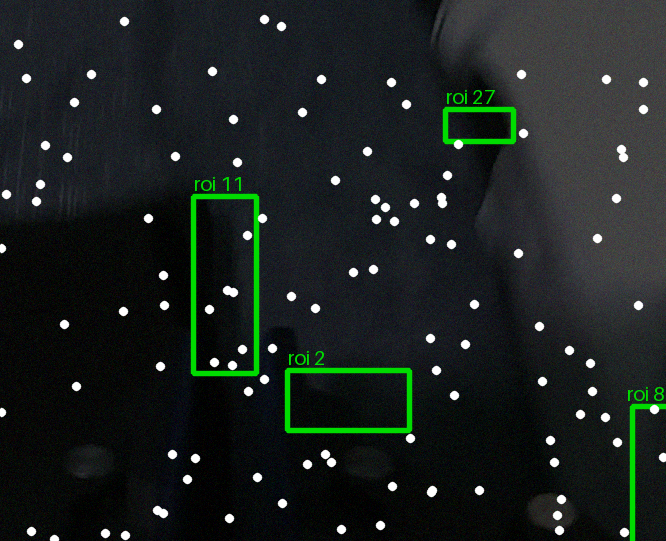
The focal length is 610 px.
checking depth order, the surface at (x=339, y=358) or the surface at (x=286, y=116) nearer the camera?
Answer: The surface at (x=339, y=358).
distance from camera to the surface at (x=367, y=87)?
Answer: Roughly 23.3 cm from the viewpoint.
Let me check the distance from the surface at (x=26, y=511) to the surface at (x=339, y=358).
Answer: That's roughly 12.4 cm.
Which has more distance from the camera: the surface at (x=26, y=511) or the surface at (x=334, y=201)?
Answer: Probably the surface at (x=334, y=201).
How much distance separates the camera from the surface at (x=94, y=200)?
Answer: The surface at (x=94, y=200) sits about 19.8 cm away.
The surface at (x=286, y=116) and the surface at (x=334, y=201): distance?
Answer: Estimated: 4.2 cm.
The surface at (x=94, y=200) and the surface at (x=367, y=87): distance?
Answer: That's roughly 11.5 cm.
